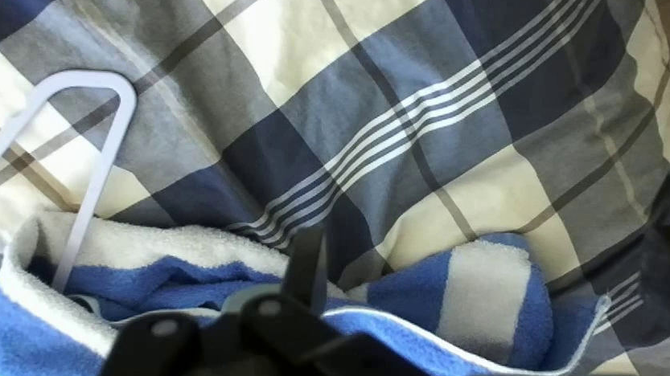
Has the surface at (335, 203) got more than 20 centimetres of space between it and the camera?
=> Yes.
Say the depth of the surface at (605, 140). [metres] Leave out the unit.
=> 0.515
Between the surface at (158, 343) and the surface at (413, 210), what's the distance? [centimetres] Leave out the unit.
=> 41.7
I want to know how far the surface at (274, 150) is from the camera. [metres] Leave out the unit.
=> 0.480
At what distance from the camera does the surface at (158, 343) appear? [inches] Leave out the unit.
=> 4.2
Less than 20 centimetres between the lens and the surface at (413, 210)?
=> No.
